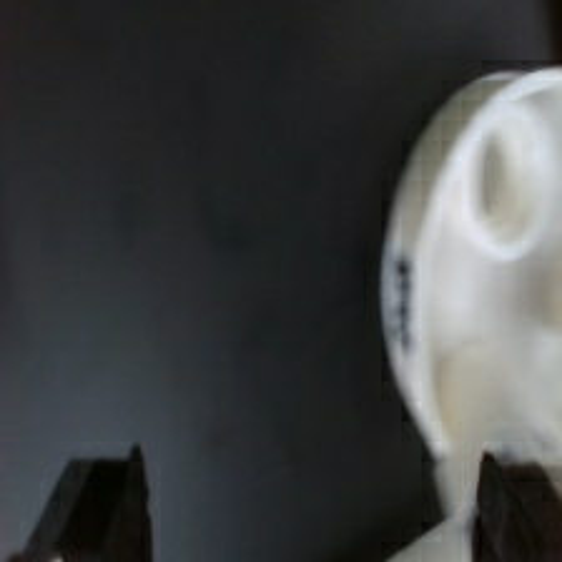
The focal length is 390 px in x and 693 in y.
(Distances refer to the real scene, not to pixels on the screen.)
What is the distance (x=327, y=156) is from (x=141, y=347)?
0.090m

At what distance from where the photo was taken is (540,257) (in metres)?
0.169

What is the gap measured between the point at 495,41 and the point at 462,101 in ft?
0.076

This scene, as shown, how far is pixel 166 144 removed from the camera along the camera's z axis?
15.8 cm

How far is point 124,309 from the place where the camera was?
0.166m

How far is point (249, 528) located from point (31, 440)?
0.097 metres

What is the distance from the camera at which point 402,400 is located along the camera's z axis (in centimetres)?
18.2

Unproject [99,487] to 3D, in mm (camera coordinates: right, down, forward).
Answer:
(-34, 22, 73)

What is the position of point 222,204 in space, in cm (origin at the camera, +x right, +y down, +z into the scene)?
(-2.6, -1.7, 16.3)

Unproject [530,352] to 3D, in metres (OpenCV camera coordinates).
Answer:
(0.107, 0.019, 0.173)

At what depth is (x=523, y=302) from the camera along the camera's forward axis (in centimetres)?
17.1

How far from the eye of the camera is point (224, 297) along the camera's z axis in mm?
169

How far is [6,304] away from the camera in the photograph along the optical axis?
0.161 meters

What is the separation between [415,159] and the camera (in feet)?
0.546

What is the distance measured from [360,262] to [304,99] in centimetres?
4.6

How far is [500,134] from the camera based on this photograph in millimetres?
163

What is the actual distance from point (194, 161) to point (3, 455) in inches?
4.31

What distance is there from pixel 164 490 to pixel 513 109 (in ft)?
0.563
